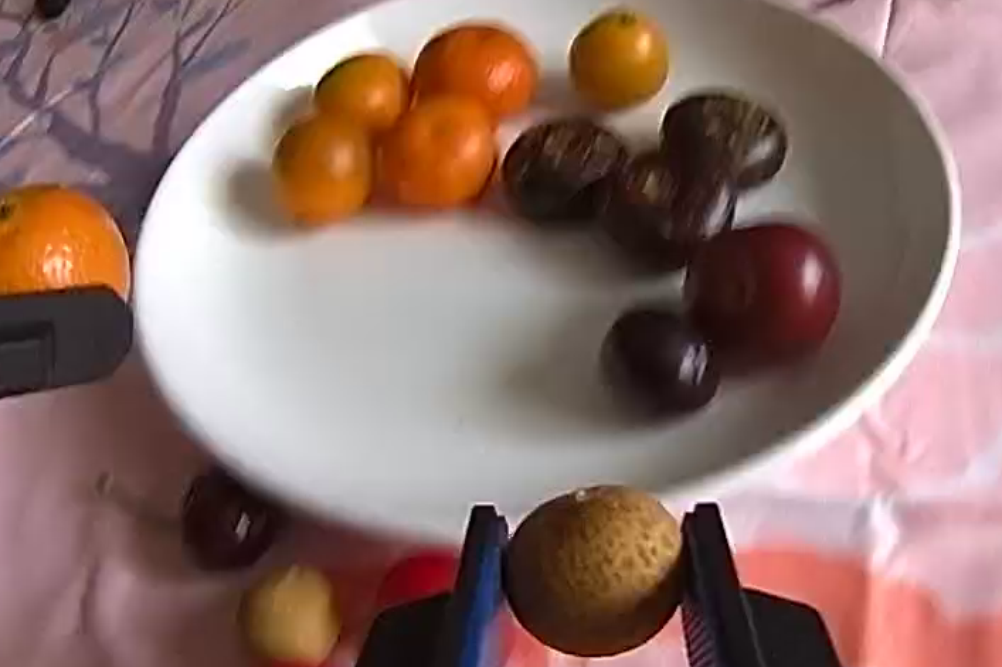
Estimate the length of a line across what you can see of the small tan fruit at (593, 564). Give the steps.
True size ≈ 2.3 cm
Opposite edges: (593, 487), (593, 656)
Size in pixels = 656 − 487 = 169 px
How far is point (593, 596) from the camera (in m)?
0.106
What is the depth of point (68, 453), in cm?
23.6
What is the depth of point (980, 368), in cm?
23.1
